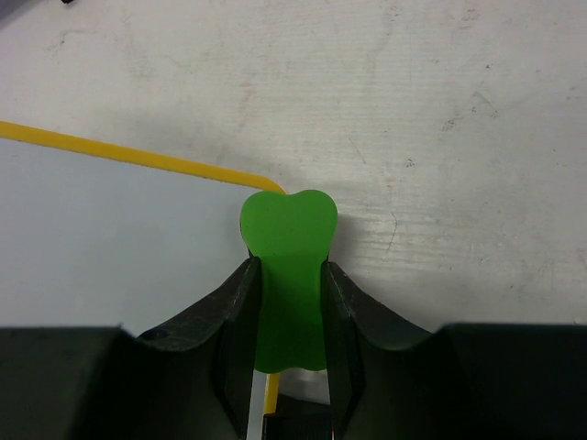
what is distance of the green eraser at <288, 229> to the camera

Around 14.3 centimetres.

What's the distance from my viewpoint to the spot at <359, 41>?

Around 19.6 centimetres.

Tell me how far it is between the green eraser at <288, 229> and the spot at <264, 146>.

Around 7.7 centimetres.

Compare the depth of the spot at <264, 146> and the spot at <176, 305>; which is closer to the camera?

The spot at <176, 305>.

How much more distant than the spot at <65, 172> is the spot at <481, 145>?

Around 3.2 centimetres.

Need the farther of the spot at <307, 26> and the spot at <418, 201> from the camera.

The spot at <307, 26>.

